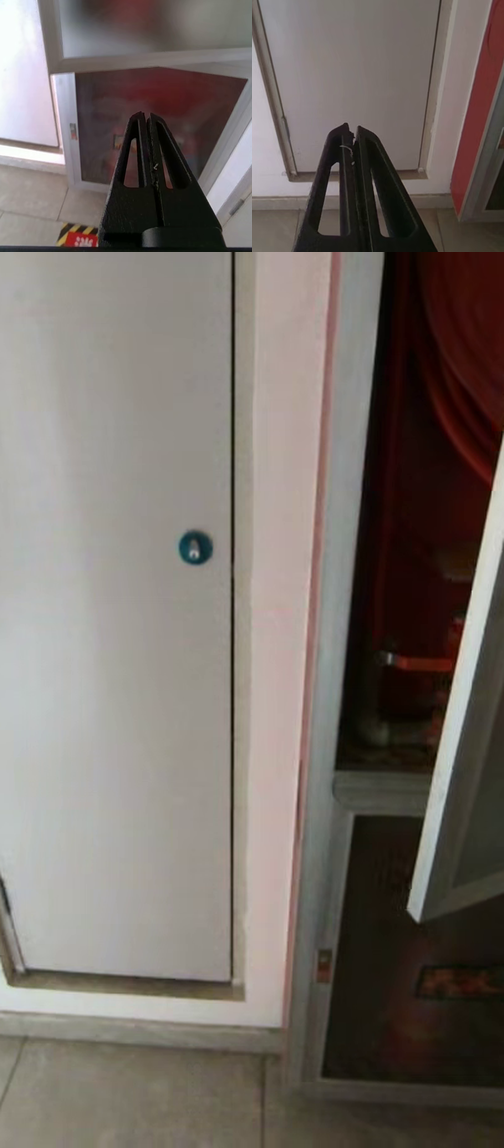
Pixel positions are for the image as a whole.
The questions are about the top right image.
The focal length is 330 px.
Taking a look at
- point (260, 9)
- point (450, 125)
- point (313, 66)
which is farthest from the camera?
point (450, 125)

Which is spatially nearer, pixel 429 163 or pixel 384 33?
pixel 384 33

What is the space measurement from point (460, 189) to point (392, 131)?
1.049ft

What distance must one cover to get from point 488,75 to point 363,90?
1.248 feet

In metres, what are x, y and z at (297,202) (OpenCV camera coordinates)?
(-0.362, 0.340, 1.423)

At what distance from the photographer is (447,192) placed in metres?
1.439

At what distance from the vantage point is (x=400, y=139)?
128.4 cm

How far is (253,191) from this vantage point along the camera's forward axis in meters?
1.379

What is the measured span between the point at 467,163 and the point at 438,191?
0.310 m

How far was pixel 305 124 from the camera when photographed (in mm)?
1204

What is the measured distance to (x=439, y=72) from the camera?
111.5cm

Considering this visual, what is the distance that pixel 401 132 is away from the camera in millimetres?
1263

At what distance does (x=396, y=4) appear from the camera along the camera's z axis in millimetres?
970

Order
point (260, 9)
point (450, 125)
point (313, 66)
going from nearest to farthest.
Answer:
point (260, 9)
point (313, 66)
point (450, 125)

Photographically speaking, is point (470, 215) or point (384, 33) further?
point (470, 215)

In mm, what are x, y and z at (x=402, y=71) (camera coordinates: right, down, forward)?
(70, -174, 1102)

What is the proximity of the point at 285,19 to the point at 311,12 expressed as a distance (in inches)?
3.09

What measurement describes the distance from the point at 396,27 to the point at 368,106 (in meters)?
0.288

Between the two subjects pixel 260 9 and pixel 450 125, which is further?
pixel 450 125

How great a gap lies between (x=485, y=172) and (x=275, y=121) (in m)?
0.722

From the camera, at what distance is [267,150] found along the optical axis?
123.5 centimetres

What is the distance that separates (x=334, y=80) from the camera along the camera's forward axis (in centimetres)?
110.0

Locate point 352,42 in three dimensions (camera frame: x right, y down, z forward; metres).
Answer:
(-0.081, -0.254, 1.026)
